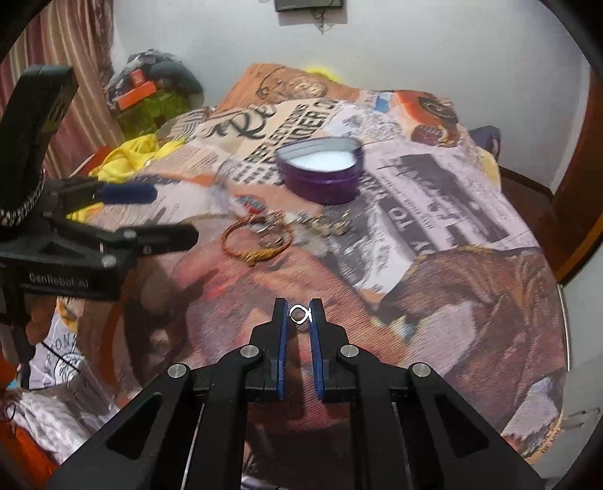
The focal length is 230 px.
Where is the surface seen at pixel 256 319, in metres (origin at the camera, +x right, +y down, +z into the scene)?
(-0.022, 0.042, 0.136)

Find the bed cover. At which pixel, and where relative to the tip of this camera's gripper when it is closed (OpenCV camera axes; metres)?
(433,271), offset (0.098, -0.020, 0.015)

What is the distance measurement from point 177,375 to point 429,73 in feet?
5.339

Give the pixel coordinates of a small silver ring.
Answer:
(300, 314)

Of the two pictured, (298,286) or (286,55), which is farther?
(286,55)

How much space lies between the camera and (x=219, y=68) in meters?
1.241

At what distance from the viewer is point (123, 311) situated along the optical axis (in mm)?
137

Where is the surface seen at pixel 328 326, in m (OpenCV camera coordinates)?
(0.015, 0.033, 0.096)

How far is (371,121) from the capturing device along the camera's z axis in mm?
360

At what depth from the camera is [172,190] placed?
0.216 metres

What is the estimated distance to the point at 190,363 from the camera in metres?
0.116

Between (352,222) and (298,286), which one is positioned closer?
(298,286)

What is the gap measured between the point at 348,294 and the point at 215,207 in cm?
14.6

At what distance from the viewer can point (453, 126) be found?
487 mm

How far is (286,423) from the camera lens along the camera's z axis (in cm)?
9.9

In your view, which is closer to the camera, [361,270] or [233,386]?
[233,386]

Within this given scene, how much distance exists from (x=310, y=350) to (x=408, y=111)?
702mm

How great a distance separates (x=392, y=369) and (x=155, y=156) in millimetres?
706

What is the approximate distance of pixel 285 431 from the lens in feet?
0.317
